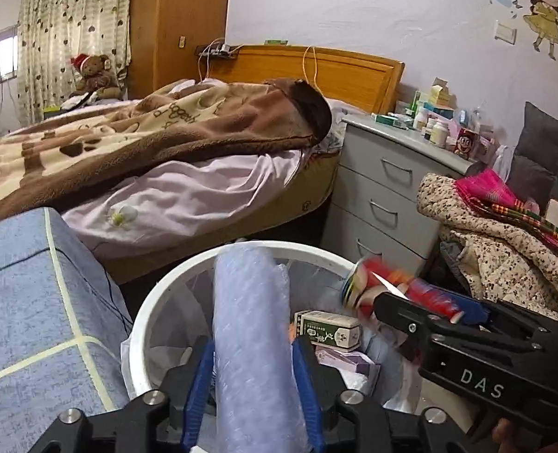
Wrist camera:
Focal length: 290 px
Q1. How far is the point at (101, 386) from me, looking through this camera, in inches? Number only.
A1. 5.8

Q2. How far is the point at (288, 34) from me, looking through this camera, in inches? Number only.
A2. 55.7

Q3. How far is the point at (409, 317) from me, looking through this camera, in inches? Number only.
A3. 5.4

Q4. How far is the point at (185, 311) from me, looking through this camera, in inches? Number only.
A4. 10.2

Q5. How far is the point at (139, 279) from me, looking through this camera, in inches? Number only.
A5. 23.0

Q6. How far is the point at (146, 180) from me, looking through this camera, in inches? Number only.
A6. 21.7

